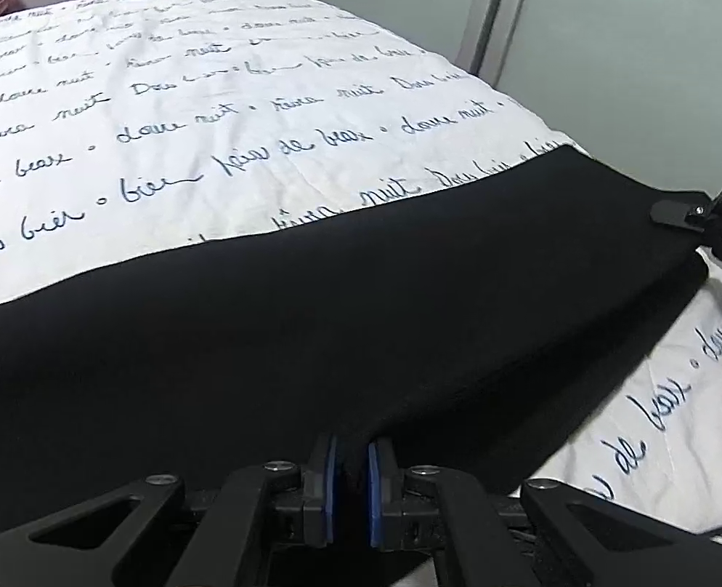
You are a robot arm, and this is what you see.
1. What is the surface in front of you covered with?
White fabric with cursive writing on it
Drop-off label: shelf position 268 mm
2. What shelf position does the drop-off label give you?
268 mm
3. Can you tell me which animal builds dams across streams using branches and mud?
Beavers build dams across streams with branches and mud.
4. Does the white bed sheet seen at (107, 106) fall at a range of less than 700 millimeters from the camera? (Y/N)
Y
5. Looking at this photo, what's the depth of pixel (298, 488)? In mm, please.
105 millimeters
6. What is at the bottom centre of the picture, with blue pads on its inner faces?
It's your own gripper, with its two jaws close together.
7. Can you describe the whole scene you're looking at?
A piece of black fabric, which looks like a garment, is spread over white cloth printed with dark cursive words. My gripper is at the bottom of the view, and another dark gripper-like part is at the right edge by the end of the fabric. Behind them is a plain, pale greyish-green surface with a darker vertical strip.
